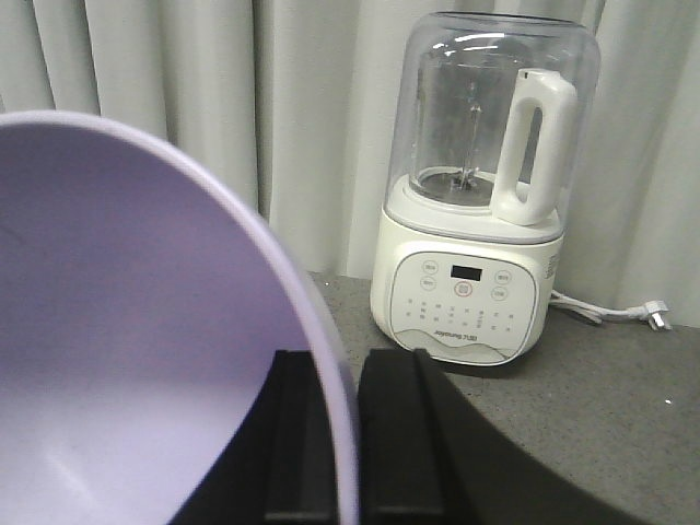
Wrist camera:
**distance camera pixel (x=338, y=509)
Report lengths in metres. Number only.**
0.072

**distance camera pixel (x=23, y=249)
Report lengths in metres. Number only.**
0.148

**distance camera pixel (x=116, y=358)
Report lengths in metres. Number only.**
0.163

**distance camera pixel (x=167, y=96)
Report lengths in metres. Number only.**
0.765

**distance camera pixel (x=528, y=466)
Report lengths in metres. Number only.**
0.073

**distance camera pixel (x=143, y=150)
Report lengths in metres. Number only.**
0.113

